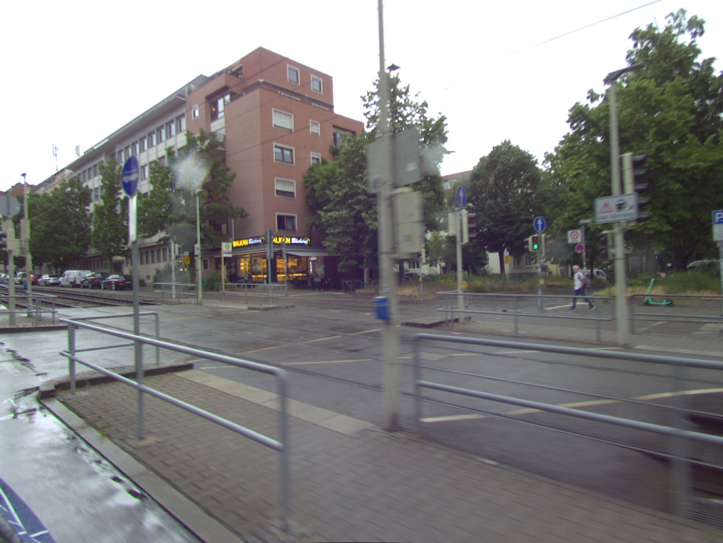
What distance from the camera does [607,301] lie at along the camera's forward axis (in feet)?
67.0

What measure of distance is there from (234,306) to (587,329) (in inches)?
564

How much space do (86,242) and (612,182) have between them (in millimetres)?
57660

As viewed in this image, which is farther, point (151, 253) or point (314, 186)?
point (151, 253)

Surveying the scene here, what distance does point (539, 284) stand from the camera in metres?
17.7

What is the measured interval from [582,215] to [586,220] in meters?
2.57

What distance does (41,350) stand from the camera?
9.22 meters

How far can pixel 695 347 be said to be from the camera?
8.21 m

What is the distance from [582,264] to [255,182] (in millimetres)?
26344

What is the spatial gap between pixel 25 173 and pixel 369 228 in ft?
57.0

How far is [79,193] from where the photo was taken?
185 ft

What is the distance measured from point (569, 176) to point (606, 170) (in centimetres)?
595

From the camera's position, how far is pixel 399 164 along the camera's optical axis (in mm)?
4312

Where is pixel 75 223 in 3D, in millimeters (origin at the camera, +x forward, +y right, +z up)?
(54922, -34979, 5654)

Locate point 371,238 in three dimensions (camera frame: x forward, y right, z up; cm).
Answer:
(2788, 60, 199)

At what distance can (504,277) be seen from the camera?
34.5m

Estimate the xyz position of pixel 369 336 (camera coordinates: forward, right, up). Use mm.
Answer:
(10449, 176, -1472)

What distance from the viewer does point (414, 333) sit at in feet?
35.3

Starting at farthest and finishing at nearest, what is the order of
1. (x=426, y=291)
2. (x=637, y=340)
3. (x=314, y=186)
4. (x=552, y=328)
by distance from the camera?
1. (x=314, y=186)
2. (x=426, y=291)
3. (x=552, y=328)
4. (x=637, y=340)

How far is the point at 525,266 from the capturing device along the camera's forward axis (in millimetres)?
63318

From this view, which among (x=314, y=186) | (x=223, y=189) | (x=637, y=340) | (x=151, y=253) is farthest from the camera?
(x=151, y=253)

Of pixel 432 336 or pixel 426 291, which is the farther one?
pixel 426 291

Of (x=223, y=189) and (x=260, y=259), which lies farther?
(x=260, y=259)
